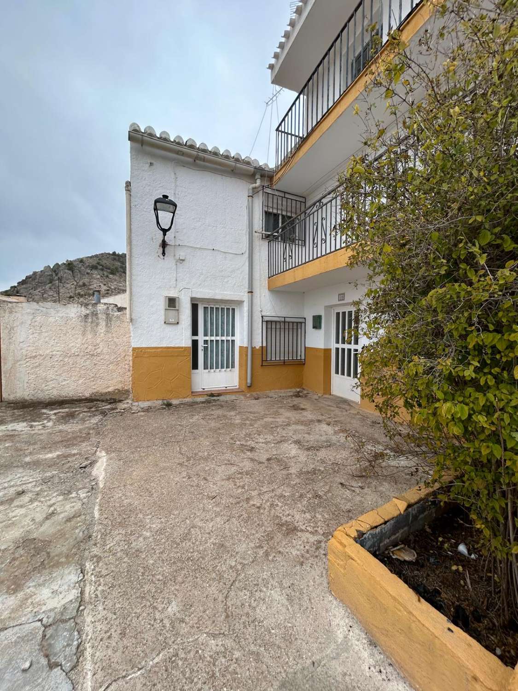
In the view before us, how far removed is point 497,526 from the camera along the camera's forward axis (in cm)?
130

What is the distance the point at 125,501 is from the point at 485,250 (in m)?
3.08

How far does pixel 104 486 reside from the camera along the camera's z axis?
8.55 ft

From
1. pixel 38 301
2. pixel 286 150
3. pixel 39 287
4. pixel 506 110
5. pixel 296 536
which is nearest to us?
pixel 506 110

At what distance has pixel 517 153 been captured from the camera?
3.52 ft

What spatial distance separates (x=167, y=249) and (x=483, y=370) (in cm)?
601

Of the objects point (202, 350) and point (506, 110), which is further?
point (202, 350)

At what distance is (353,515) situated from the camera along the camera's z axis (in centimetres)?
219

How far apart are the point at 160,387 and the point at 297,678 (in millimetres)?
5244

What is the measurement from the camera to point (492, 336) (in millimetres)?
1008

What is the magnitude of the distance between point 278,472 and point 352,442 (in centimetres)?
131

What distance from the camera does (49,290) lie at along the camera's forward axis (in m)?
15.2

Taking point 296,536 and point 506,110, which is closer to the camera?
point 506,110

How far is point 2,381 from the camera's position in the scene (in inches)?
211

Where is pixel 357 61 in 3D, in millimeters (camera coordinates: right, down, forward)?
(1969, -5636, 5309)

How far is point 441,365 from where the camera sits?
109cm

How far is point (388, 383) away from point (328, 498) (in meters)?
1.46

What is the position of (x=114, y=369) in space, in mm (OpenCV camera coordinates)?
(-3275, 548, 6047)

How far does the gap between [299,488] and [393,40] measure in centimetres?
317

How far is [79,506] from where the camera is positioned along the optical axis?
2.31m

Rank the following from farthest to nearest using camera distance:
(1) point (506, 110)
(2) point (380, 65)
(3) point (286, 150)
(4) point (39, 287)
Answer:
1. (4) point (39, 287)
2. (3) point (286, 150)
3. (2) point (380, 65)
4. (1) point (506, 110)

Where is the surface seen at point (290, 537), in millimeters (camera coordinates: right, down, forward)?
(230, 1411, 1964)

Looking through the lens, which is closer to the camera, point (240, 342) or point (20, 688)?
point (20, 688)
